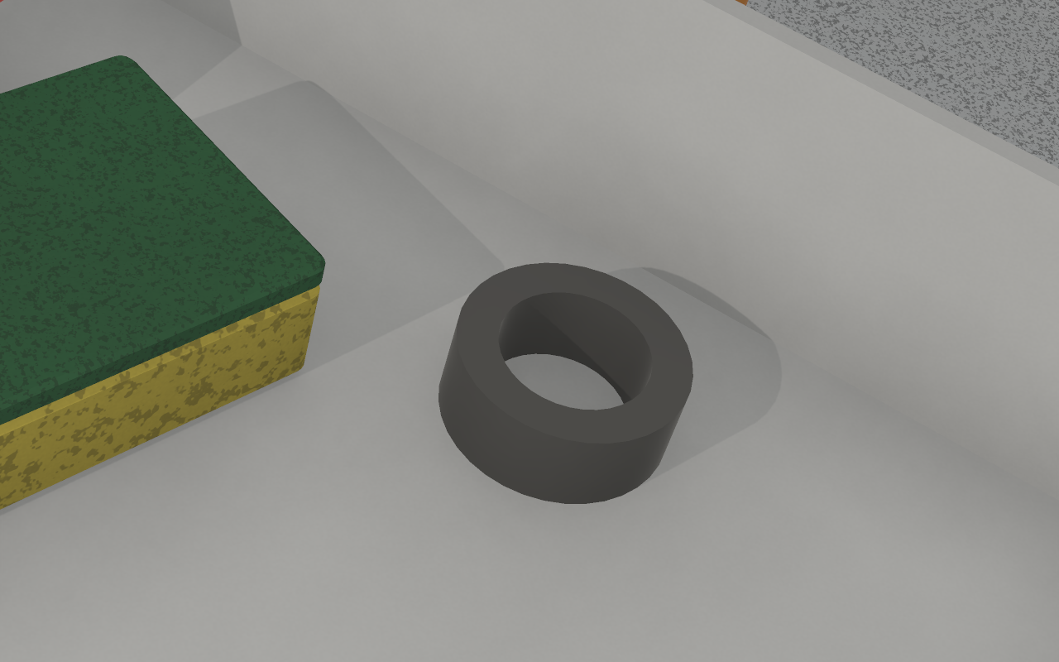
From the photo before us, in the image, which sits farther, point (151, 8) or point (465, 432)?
point (151, 8)

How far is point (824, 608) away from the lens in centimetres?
39.2

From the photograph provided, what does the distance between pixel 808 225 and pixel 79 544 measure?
6.46 inches

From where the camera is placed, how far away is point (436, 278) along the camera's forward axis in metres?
0.431

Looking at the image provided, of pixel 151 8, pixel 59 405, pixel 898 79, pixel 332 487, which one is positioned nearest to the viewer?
pixel 59 405

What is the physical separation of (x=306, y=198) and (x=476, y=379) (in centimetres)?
7.6

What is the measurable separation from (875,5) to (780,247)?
4.827 feet

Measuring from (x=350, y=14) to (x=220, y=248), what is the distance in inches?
3.61

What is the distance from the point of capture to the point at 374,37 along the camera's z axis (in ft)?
1.471

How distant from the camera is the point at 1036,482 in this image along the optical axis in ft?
1.402

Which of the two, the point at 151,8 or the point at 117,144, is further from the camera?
the point at 151,8

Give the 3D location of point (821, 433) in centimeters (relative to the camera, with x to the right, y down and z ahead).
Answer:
(6.3, 2.2, 42.5)

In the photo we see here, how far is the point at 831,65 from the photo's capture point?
394 mm

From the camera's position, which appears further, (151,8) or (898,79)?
(898,79)

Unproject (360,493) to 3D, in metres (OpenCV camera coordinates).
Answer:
(-0.033, 0.032, 0.385)

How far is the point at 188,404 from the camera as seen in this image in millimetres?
381

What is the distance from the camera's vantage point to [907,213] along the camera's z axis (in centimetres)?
40.4

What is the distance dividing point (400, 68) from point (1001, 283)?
143mm

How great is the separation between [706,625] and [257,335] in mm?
103

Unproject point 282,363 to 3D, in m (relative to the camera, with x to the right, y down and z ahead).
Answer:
(-0.049, 0.007, 0.394)

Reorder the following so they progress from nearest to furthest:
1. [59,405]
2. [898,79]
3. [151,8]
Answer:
[59,405] → [151,8] → [898,79]

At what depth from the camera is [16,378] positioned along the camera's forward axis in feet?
1.131

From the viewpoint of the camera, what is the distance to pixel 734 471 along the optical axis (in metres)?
0.412
